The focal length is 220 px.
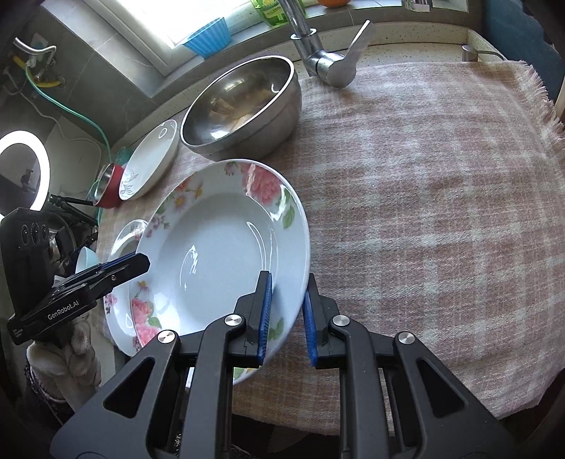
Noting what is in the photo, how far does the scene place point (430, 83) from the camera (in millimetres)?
190

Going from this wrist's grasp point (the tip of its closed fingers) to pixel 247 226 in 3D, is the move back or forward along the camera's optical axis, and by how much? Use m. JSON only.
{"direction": "forward", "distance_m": 0.038}

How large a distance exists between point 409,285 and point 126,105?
2.459 feet

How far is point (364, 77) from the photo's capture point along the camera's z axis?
233mm

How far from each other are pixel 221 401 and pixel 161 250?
0.18m

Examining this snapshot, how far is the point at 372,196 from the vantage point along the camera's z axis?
180 millimetres

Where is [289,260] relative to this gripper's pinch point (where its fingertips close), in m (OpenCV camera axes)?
(0.002, -0.015, -0.005)

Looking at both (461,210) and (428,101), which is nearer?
(461,210)

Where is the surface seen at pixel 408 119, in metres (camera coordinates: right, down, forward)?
(0.135, -0.111, 0.187)

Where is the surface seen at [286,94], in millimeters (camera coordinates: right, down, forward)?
(3, -113, 168)

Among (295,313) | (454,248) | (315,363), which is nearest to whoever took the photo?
(315,363)

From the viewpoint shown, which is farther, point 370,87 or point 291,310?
point 370,87

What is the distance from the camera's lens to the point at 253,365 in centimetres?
6.5

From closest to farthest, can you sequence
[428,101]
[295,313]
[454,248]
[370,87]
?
[295,313]
[454,248]
[428,101]
[370,87]

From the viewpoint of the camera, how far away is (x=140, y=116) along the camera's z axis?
502 mm

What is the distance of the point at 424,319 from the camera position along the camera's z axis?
0.430 ft

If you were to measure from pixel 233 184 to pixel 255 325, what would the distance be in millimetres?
125

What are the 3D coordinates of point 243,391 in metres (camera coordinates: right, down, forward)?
(-0.040, 0.167, 0.166)

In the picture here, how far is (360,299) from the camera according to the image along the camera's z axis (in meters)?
0.16

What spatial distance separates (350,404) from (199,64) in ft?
1.87

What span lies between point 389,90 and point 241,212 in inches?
9.06

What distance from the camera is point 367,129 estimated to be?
204 millimetres

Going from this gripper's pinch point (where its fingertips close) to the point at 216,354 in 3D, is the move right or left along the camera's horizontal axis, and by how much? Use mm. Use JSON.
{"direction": "left", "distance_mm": 23}

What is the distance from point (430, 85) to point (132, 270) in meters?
0.39

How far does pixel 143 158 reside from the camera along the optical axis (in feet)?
1.29

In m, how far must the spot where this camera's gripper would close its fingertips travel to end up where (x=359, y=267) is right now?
0.07

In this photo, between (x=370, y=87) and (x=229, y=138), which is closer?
(x=229, y=138)
